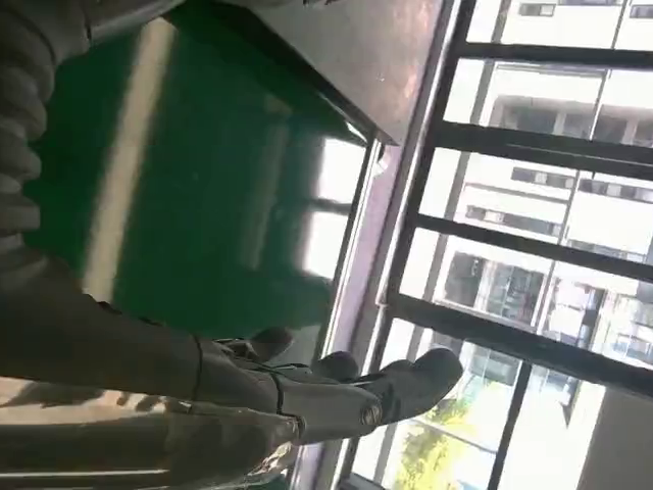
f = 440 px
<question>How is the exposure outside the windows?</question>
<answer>Very bright, partly overexposed</answer>
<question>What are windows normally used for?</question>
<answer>They let in daylight and let people see outside.</answer>
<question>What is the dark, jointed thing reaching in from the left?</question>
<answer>A robot hand</answer>
<question>Range to the surface at (446, 467) in m? Answer in JSON.</question>
<answer>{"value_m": 3.12}</answer>
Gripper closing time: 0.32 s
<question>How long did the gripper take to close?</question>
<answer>0.32 s</answer>
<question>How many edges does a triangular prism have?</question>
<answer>Nine</answer>
